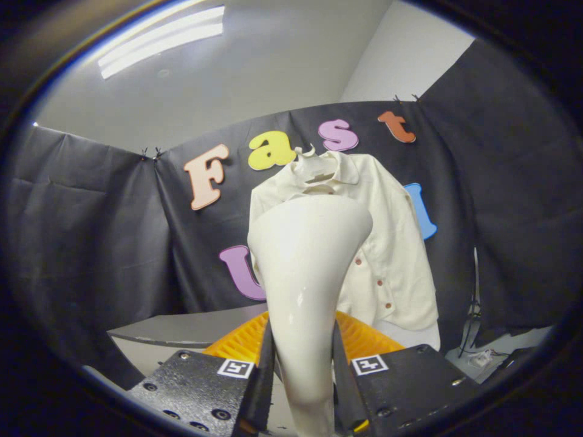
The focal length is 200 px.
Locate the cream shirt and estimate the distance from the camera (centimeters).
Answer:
(390, 243), 41.2 centimeters

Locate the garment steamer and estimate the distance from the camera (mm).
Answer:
(305, 285), 104 mm

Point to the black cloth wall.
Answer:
[93,230]

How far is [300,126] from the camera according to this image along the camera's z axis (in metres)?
0.905

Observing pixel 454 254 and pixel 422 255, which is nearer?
pixel 422 255

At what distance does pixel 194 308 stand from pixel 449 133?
163.9 centimetres

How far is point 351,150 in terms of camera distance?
2.807ft

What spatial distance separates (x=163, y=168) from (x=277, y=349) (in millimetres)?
1117

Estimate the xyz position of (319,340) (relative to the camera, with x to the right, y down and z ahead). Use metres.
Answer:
(0.014, 0.078, 0.090)

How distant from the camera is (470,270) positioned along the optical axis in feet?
2.191

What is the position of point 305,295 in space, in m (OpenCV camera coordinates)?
(0.007, 0.048, 0.102)

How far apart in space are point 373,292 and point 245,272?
54.2cm

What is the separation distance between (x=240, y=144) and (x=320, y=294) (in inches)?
37.96

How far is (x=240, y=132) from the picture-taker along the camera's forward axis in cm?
92.5

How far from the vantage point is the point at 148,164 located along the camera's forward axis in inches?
34.78

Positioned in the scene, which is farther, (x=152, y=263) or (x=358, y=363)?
(x=152, y=263)

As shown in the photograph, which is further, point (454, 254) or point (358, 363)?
point (454, 254)

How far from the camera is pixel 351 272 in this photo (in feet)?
1.233

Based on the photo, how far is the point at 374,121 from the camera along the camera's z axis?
2.975ft

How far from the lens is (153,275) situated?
0.661 metres
